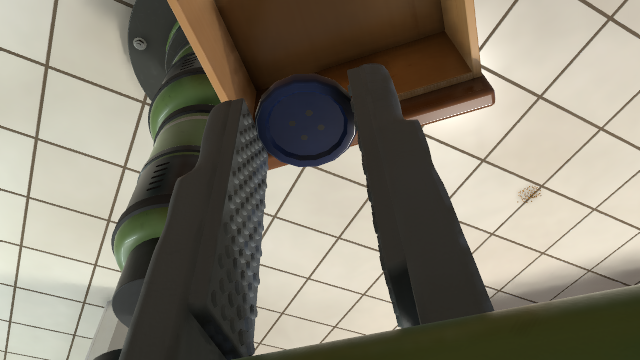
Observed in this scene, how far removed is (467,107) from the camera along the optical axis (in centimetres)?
31.6

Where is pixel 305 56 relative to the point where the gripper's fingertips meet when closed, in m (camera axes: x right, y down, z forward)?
(-0.008, -0.079, 0.247)

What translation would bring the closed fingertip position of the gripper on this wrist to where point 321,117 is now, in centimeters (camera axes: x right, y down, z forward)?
(0.5, 0.9, -1.3)

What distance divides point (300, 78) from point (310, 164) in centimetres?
2.8

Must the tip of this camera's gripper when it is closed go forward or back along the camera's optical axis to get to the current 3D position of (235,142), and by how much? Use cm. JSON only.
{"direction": "back", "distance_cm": 3.2}

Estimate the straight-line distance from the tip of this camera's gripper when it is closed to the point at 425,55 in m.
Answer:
0.24

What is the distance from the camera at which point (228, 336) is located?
3.18 inches

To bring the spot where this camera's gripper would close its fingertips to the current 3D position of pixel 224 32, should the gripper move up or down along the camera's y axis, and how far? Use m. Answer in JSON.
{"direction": "up", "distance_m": 0.091}

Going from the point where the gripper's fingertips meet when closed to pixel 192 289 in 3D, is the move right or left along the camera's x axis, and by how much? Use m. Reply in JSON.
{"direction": "left", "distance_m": 0.017}

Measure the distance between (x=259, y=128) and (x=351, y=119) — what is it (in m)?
0.03

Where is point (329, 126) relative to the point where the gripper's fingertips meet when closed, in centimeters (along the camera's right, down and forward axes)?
(0.8, 1.2, -1.1)

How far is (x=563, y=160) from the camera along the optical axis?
3.952ft

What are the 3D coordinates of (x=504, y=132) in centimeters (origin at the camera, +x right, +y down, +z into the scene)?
(46.4, -12.0, 114.1)

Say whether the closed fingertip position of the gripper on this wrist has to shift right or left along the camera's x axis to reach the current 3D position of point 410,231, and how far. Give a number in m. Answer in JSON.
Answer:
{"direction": "right", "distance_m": 0.020}

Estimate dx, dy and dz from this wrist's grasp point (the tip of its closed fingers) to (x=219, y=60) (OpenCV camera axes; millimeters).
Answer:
(-69, -60, 189)

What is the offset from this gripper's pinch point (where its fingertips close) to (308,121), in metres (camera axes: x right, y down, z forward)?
(0.002, 0.011, -0.013)

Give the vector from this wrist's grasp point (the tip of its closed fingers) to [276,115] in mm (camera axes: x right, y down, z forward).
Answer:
(-7, 9, -14)

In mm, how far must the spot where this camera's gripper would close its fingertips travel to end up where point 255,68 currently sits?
266

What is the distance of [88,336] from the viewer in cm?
162.9

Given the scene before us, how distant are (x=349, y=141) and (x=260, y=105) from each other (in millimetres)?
28
